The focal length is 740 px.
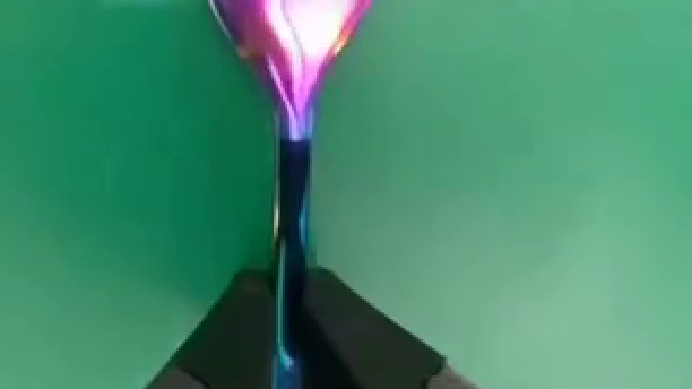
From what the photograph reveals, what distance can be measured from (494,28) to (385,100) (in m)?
0.017

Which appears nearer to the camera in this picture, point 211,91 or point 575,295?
point 211,91

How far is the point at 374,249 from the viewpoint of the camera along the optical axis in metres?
0.111

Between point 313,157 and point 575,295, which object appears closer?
point 313,157

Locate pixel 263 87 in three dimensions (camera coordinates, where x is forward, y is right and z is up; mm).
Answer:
(96, -11, 14)

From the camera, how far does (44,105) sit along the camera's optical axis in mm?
90

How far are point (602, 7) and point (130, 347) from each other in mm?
82

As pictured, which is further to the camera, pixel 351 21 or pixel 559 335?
pixel 559 335

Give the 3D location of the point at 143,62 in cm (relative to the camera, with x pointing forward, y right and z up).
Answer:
(9.1, -2.6, 1.7)

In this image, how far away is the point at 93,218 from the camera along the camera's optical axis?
9.7 cm

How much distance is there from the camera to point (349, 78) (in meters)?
0.100

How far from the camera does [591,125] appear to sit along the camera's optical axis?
0.112 m

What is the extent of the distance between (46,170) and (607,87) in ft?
0.259

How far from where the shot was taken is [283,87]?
95 mm

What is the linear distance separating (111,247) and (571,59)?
69 mm

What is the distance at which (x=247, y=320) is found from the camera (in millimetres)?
86

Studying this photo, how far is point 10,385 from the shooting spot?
103mm

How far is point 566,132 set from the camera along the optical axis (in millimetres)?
112

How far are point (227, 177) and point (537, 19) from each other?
47 mm

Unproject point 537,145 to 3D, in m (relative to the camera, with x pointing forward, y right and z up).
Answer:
(0.111, 0.027, 0.007)

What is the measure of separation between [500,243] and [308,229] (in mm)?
30
